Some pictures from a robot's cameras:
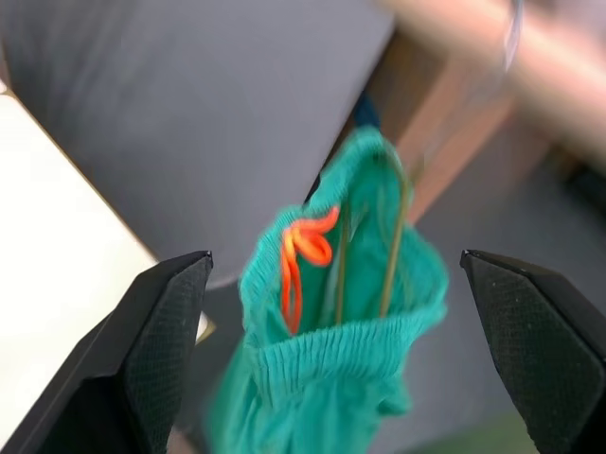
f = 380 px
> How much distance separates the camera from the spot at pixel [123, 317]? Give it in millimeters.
The distance from the camera to the spot at pixel [123, 317] is 70 millimeters.
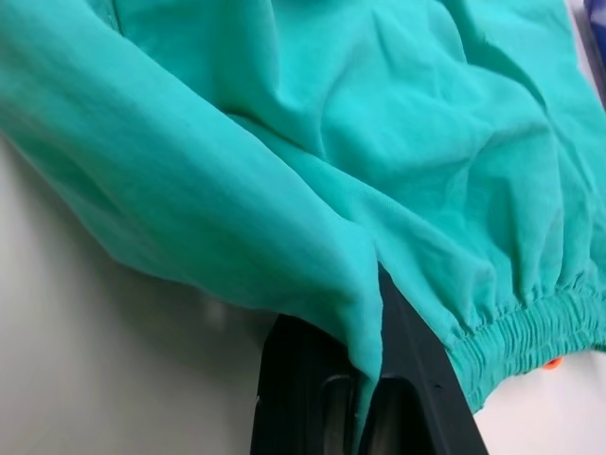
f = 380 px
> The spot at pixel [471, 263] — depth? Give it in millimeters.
Seen from the camera, the spot at pixel [471, 263] lies at a depth of 99 millimeters.
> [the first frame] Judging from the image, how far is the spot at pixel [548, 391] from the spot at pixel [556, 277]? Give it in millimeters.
The spot at pixel [556, 277] lies at a distance from the spot at pixel [548, 391] of about 24 millimeters.
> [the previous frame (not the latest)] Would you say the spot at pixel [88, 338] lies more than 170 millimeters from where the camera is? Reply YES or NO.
NO.
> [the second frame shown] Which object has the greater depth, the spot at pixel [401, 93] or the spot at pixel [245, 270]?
Of the spot at pixel [401, 93] and the spot at pixel [245, 270], the camera is farther from the spot at pixel [401, 93].
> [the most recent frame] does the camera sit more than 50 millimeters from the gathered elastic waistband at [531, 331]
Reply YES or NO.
YES.
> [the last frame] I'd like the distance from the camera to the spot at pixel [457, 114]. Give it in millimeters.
From where the picture was taken, the spot at pixel [457, 114] is about 110 millimeters away.
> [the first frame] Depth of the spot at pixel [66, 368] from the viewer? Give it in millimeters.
The spot at pixel [66, 368] is at a depth of 63 millimeters.
